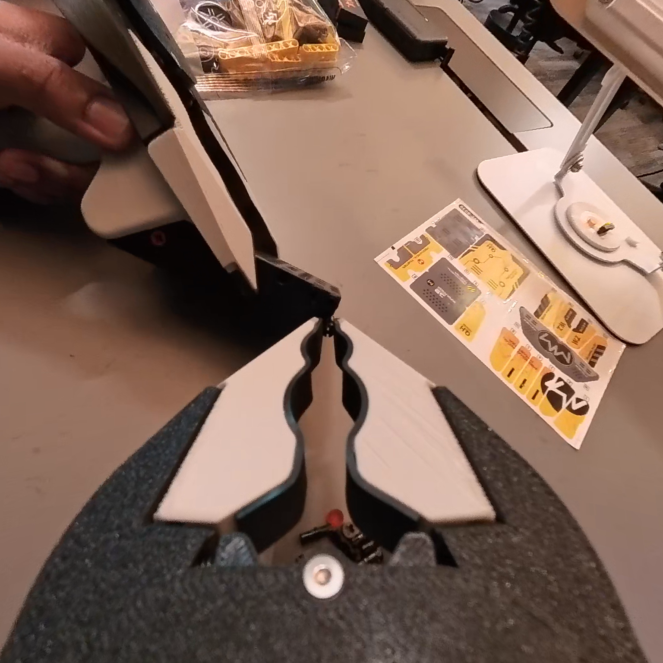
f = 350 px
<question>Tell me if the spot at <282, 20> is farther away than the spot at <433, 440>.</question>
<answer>Yes.</answer>
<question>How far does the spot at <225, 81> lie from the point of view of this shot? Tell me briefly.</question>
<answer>Maybe 0.302 m.</answer>
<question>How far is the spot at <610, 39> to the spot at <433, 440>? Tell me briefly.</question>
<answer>I'd say 0.310 m.</answer>
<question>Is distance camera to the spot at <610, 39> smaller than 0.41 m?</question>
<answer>Yes.</answer>
